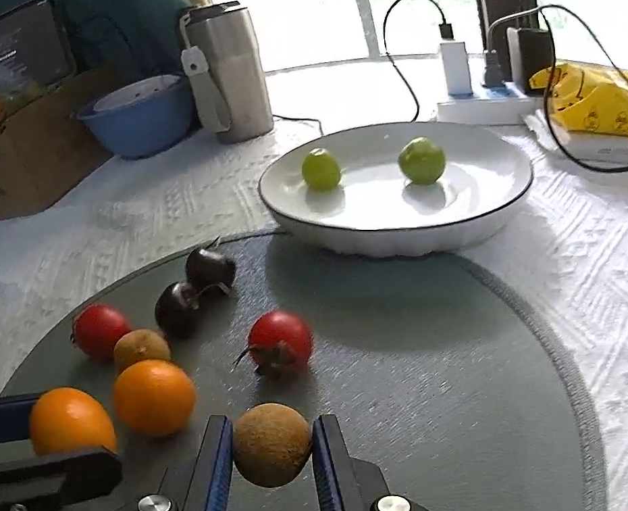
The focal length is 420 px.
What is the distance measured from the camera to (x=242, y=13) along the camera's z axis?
15.35 inches

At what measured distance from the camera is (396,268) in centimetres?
22.2

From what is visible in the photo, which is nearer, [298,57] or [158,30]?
[158,30]

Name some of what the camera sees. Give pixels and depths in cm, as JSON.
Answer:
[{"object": "plums", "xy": [176, 309], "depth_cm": 19.9}, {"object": "tomato", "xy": [100, 330], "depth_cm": 19.5}, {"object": "loose orange", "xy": [152, 397], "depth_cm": 14.6}, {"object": "brown kiwi", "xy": [272, 444], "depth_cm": 10.4}, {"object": "mat", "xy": [446, 383], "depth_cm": 15.7}]

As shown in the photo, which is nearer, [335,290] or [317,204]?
[335,290]

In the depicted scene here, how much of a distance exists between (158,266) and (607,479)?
28.4 cm

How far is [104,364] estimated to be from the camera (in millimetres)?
204

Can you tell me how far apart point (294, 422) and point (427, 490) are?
5.7cm

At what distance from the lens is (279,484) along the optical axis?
0.342 feet

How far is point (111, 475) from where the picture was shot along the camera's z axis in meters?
0.109

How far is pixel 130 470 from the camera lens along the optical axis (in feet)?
0.479

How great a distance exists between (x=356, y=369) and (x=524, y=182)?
0.146 metres

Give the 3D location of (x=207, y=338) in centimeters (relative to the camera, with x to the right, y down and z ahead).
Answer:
(-5.5, 4.2, 20.6)

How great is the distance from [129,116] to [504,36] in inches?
16.84

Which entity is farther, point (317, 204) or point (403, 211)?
point (317, 204)

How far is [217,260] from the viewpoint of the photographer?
223mm

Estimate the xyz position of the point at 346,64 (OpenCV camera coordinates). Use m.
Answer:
(0.169, -0.916, 1.843)

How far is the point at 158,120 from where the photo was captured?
18.22 inches
